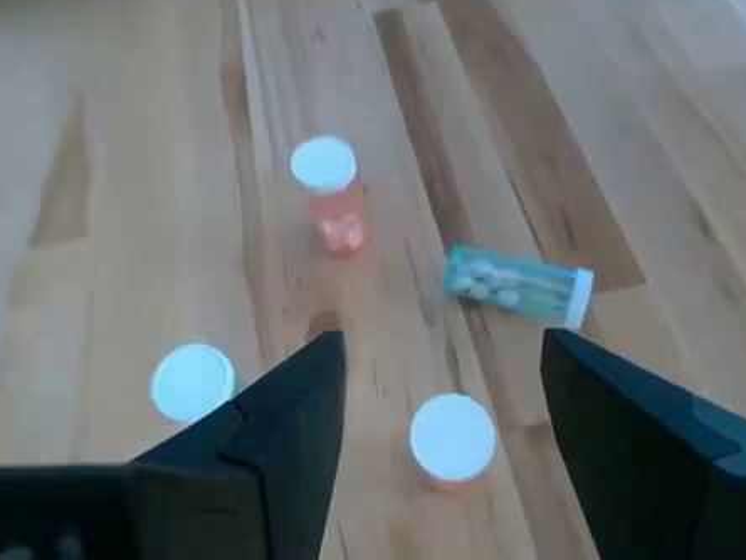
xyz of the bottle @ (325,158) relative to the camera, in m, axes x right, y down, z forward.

[-0.032, -0.042, 0.225]

